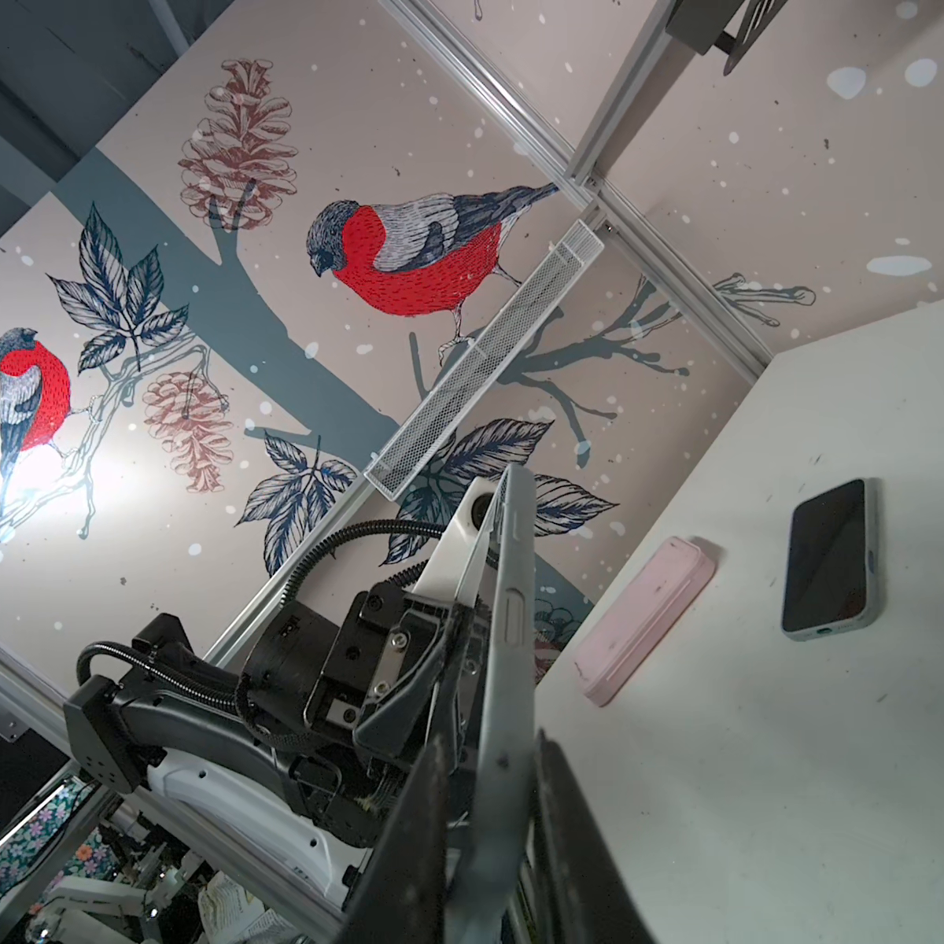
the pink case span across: 71 mm.
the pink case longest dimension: 196 mm.
